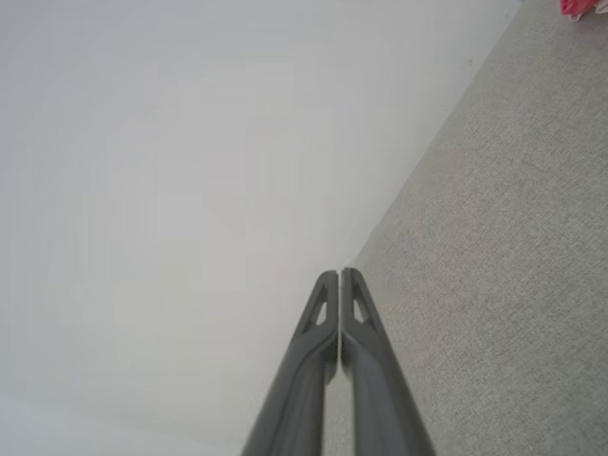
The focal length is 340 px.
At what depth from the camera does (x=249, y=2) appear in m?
0.47

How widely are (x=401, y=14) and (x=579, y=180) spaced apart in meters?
0.42

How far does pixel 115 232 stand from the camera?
64.9cm

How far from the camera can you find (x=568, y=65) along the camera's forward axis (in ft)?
0.70

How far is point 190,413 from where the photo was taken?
36.55 inches

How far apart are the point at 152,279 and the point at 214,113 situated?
36.3 centimetres

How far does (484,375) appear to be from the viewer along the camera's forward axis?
0.611 ft

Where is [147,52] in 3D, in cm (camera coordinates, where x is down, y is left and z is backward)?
(-25.5, 22.7, -49.8)

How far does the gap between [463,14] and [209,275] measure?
63.9cm

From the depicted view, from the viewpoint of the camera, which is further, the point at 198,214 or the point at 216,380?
the point at 216,380

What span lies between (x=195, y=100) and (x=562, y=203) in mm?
514

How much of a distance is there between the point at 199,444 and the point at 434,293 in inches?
40.04

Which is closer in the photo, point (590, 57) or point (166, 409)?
point (590, 57)

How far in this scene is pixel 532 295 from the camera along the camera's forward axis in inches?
6.89

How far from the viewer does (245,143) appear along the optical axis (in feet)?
1.87

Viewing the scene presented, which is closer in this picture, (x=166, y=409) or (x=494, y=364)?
(x=494, y=364)

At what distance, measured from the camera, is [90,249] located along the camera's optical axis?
0.66 metres

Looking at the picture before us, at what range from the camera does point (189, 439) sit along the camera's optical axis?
0.98 metres

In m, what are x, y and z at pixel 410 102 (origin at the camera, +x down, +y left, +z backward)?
(-0.206, -0.175, -0.539)

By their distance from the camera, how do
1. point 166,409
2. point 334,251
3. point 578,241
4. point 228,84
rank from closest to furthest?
point 578,241
point 228,84
point 334,251
point 166,409

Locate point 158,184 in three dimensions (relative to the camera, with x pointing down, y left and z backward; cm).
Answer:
(-7.5, 25.1, -60.5)

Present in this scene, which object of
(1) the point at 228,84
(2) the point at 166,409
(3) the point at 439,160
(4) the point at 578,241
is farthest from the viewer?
(2) the point at 166,409

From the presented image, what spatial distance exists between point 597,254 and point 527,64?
19.1 centimetres
